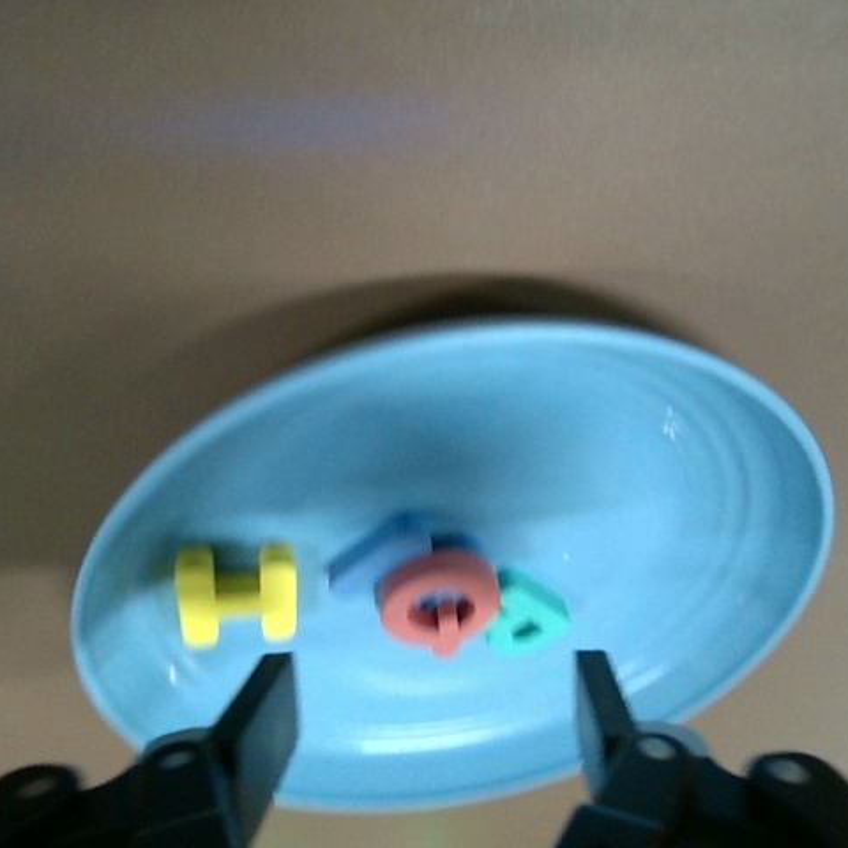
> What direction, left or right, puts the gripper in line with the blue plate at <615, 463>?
right
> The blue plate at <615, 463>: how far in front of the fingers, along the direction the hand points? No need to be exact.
0.02 metres
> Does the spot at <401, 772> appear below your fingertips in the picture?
yes
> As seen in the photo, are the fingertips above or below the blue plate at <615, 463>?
below
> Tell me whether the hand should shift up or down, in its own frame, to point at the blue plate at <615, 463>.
up
